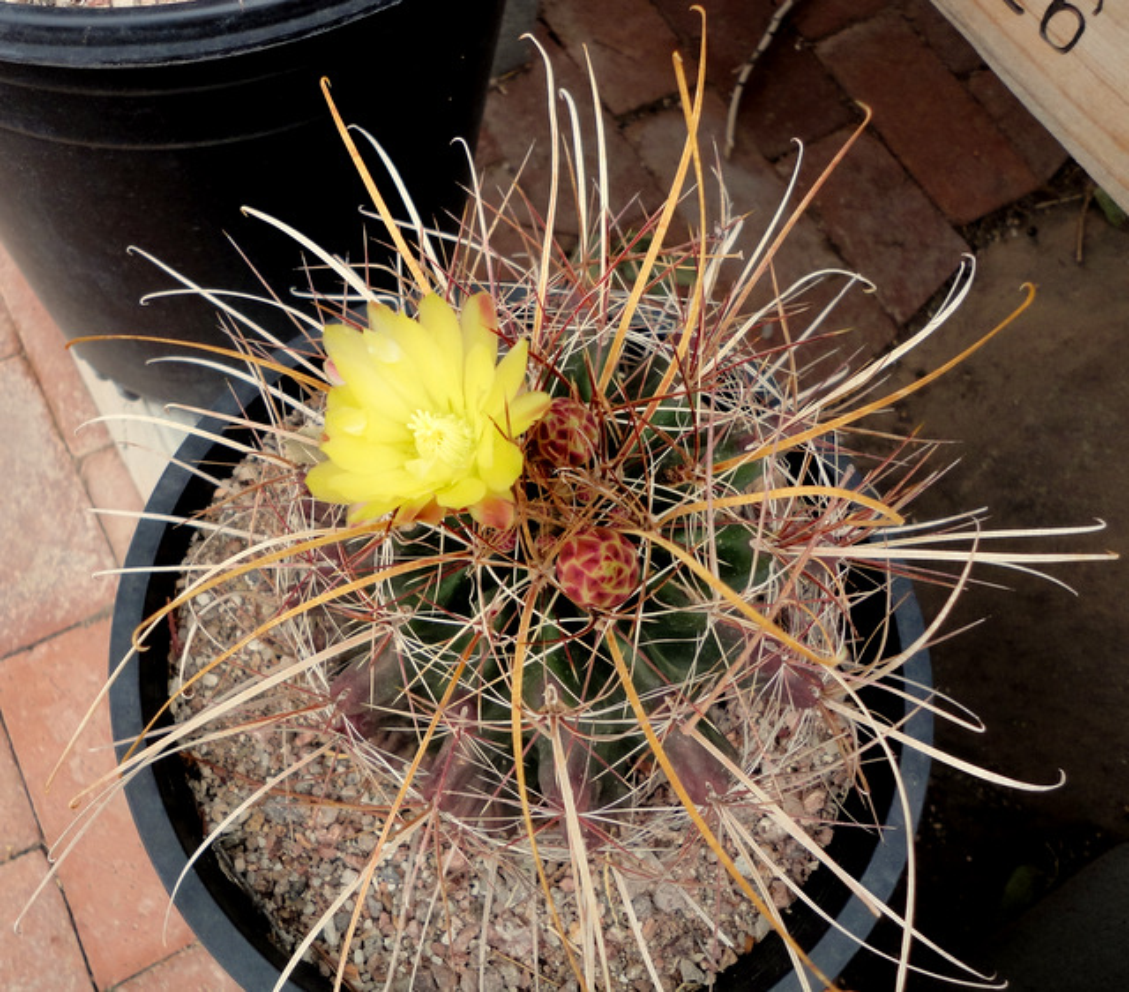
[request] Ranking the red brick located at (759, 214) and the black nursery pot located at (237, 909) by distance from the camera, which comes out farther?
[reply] the red brick
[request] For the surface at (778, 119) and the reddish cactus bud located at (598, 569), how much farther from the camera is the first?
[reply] 51.1 cm
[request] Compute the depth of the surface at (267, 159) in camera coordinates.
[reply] 65.4 cm
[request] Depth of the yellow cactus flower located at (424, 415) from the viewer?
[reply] 43.9 cm
